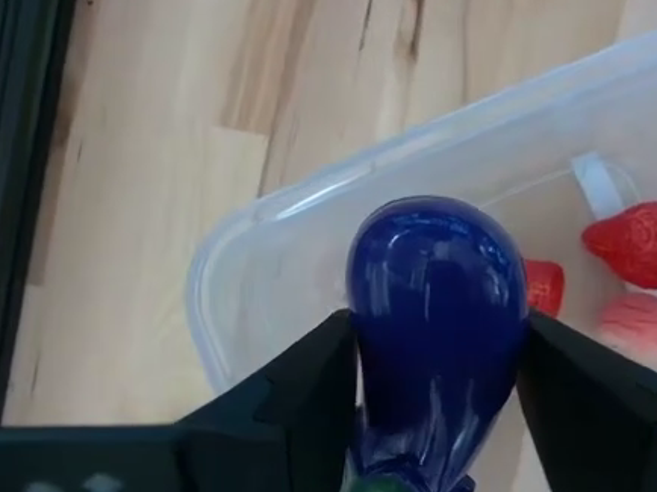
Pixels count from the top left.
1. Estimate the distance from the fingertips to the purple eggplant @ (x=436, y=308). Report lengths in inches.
0.8 in.
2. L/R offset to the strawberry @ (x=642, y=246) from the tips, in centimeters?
8.0 cm right.
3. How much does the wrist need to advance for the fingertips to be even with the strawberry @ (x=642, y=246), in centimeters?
6.6 cm.
